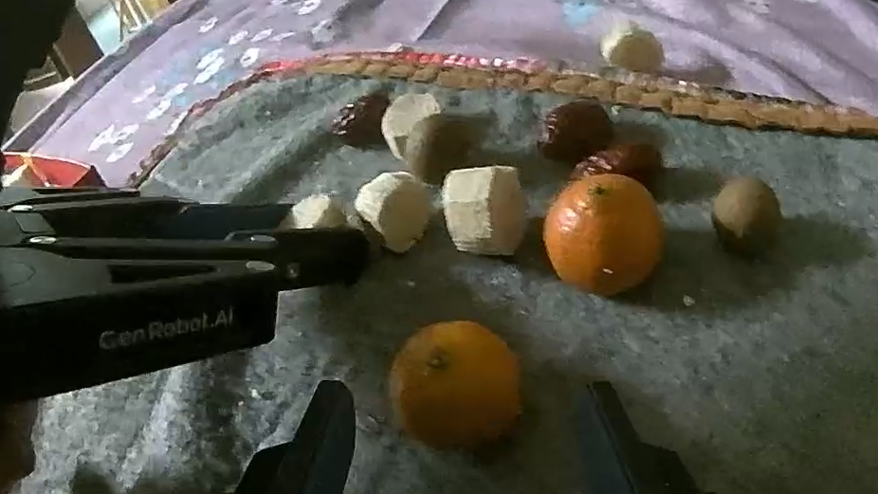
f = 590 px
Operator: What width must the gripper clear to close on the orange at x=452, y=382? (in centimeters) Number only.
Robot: 3.2
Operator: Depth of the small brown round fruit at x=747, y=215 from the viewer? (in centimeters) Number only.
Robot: 15.3
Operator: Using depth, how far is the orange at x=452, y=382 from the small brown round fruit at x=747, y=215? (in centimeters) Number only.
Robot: 9.6
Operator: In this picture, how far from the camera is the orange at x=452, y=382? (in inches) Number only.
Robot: 5.3
